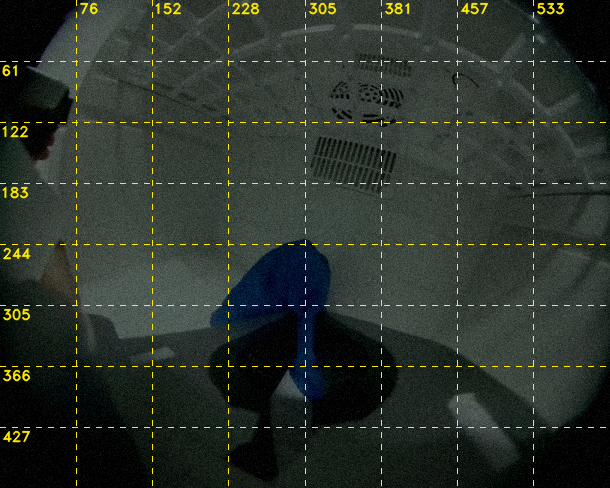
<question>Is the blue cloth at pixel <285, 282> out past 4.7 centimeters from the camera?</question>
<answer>Yes</answer>
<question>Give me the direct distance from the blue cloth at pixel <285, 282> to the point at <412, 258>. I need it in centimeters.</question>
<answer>Around 13.1 centimeters</answer>
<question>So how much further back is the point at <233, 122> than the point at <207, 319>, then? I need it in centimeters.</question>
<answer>Around 4.1 centimeters</answer>
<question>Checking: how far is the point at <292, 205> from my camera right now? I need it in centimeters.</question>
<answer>Around 16.8 centimeters</answer>
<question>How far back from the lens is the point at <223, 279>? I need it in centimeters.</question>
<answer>Around 17.0 centimeters</answer>
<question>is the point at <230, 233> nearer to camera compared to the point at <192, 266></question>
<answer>No</answer>
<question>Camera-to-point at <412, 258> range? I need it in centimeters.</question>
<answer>Around 13.3 centimeters</answer>
